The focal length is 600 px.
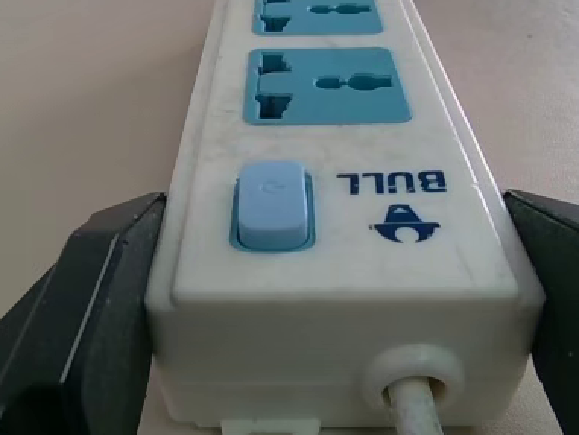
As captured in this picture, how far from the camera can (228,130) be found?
115 mm

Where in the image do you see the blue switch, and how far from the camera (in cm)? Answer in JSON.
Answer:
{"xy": [272, 213], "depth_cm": 8.9}

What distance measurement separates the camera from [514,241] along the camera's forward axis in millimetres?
90

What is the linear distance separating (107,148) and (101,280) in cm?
10.1

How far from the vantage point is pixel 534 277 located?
85mm

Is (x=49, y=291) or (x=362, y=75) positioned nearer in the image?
(x=49, y=291)

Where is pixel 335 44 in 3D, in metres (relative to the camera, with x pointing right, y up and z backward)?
(0.011, 0.042, -0.143)

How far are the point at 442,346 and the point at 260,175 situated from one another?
37 millimetres

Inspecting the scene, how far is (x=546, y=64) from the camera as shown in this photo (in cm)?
19.0

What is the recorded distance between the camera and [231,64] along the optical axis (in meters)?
0.14

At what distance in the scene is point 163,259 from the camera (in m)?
0.09

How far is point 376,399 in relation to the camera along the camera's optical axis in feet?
0.30

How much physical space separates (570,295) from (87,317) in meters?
0.06

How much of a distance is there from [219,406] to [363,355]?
2.6 cm

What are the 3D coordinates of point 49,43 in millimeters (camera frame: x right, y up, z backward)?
(-89, 65, -216)

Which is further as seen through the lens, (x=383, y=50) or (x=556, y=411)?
(x=383, y=50)

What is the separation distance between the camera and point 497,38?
0.20m

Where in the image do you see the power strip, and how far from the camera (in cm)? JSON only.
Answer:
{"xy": [330, 181], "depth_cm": 10.0}

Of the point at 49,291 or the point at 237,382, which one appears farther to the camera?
the point at 237,382
